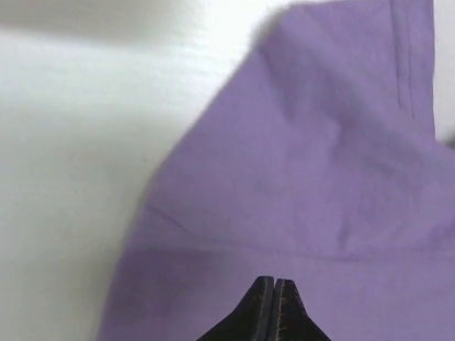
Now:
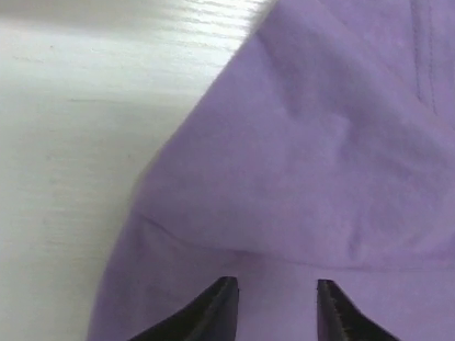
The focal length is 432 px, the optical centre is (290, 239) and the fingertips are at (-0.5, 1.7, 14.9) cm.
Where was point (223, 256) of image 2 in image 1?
[226, 247]
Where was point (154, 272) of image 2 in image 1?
[163, 261]
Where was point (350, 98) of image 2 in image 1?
[340, 106]
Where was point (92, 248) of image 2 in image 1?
[107, 242]
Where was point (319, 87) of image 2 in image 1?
[313, 96]
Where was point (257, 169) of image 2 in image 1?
[258, 168]
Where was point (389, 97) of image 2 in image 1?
[374, 105]
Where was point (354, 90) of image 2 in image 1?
[344, 99]
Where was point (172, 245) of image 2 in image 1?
[182, 236]
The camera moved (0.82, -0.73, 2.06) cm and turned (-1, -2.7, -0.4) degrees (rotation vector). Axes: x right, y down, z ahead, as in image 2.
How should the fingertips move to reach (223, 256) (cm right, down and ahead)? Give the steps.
Same point in image 1: (226, 247)
Lens distortion: small
With the camera's turn undone = (226, 247) rotated by (1, 2.7, 0.4) degrees = (247, 239)
Disparity in x = 247 - 223 = 24 px
Pixels from centre = 247 - 290 = -43 px
Depth = (focal length × move right - pixels from centre × move ahead) / disparity = (432 × 0.82 - (-43) × 2.06) / 24 = (354.24 - (-88.58)) / 24 = 442.82 / 24 = 18.5 cm
Right of the camera = (x - centre x) × depth / focal length = (223 - 290) × 18.5 / 432 = -2.9 cm
Down from the camera = (y - centre y) × depth / focal length = (256 - 239) × 18.5 / 432 = 0.7 cm
Offset = (right, down, depth) - fingertips = (-2.9, 0.7, 18.5) - (-0.5, 1.7, 14.9) = (-2.4, -1.0, 3.6) cm
Between the fingers? no
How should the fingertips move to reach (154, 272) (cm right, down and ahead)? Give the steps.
Same point in image 1: (163, 261)
Lens distortion: small
With the camera's turn undone = (163, 261) rotated by (1, 2.7, 0.4) degrees = (185, 252)
Disparity in x = 185 - 154 = 31 px
Pixels from centre = 185 - 290 = -105 px
Depth = (focal length × move right - pixels from centre × move ahead) / disparity = (432 × 0.82 - (-105) × 2.06) / 31 = (354.24 - (-216.3)) / 31 = 570.54 / 31 = 18.4 cm
Right of the camera = (x - centre x) × depth / focal length = (154 - 290) × 18.4 / 432 = -5.8 cm
Down from the camera = (y - centre y) × depth / focal length = (272 - 239) × 18.4 / 432 = 1.4 cm
Offset = (right, down, depth) - fingertips = (-5.8, 1.4, 18.4) - (-0.5, 1.7, 14.9) = (-5.3, -0.3, 3.5) cm
Between the fingers? no
